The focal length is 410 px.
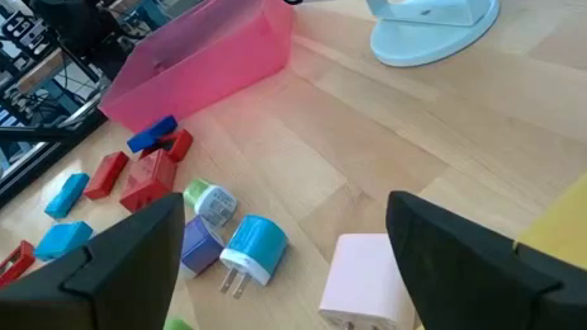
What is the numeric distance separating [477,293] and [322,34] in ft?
1.374

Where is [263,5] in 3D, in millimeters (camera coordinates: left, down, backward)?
(32, -166, -418)

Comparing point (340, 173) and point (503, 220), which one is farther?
point (340, 173)

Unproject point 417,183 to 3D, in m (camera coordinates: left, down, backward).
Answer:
(-0.075, 0.011, -0.260)

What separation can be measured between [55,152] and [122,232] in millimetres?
687

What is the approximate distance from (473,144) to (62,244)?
0.359 metres

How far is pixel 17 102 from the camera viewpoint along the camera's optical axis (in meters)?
1.867

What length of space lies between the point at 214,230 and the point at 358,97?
0.162m

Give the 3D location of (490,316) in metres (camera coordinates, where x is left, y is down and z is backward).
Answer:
(-0.032, 0.025, -0.072)

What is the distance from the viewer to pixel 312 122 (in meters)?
0.358

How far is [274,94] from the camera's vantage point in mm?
425

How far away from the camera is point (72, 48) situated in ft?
1.937

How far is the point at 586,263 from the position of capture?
0.418 feet

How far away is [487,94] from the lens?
278 millimetres

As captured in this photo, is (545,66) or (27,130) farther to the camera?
(27,130)

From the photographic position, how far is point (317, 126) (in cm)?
35.2

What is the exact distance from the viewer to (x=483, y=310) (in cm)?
7.4

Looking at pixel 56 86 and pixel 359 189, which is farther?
pixel 56 86

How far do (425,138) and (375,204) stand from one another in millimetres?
58

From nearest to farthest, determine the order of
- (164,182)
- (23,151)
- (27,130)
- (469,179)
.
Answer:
(469,179) → (164,182) → (27,130) → (23,151)

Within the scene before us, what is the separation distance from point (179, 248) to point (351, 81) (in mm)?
297

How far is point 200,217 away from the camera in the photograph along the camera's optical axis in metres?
0.300

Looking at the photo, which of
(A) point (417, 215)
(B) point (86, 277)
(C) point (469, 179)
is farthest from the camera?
(C) point (469, 179)
